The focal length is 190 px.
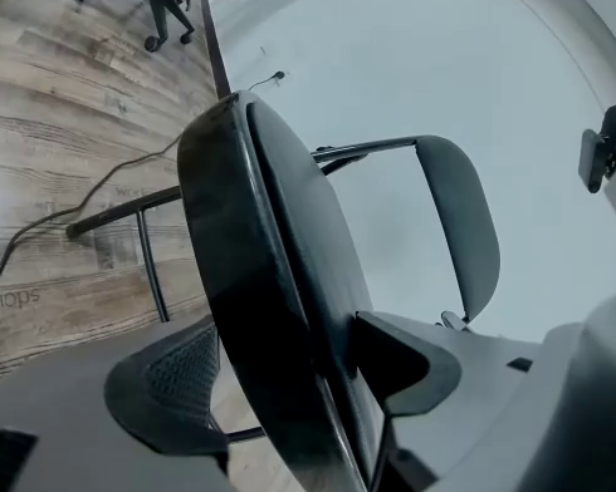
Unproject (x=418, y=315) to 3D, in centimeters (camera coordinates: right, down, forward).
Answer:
(44.7, 29.0, 71.3)

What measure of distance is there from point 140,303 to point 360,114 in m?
0.963

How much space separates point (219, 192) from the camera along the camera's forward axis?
0.272 ft

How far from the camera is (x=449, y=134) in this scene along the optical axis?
0.588m

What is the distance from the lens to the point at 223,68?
2.609 feet

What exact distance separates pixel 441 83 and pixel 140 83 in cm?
118.1

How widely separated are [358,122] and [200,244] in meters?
0.815

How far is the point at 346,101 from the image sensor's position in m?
0.669

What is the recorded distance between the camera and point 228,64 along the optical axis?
78.2 centimetres

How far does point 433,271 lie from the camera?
0.681 metres

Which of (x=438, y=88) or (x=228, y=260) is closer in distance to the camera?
(x=228, y=260)

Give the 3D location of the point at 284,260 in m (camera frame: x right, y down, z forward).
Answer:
(-0.010, 0.007, 0.084)

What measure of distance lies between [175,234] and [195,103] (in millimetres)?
652

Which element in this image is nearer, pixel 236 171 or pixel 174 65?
pixel 236 171

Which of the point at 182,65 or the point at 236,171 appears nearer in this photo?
the point at 236,171

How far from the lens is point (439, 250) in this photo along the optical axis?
663mm

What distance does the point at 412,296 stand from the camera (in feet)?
2.335

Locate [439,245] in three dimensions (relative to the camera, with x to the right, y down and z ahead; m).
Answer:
(0.503, 0.007, 0.661)

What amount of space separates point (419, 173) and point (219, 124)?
76.8 cm

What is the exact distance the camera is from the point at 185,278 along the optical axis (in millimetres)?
480

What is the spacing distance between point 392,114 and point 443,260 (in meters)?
0.609
